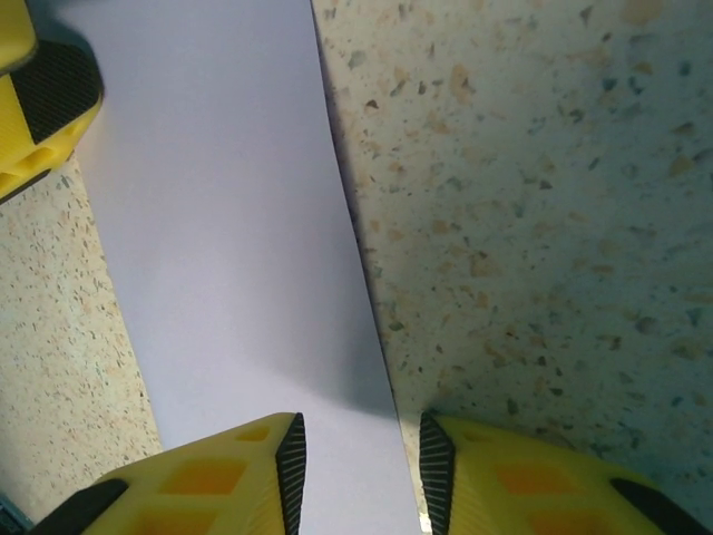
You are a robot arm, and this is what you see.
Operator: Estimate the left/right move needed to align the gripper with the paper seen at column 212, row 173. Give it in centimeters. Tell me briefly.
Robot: About 3.7 centimetres left, I think.
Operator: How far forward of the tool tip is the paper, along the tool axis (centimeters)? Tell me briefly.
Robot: Around 3.7 centimetres to go.
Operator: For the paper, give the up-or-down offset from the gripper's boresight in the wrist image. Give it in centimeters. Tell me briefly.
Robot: Looks like 4.7 centimetres up.
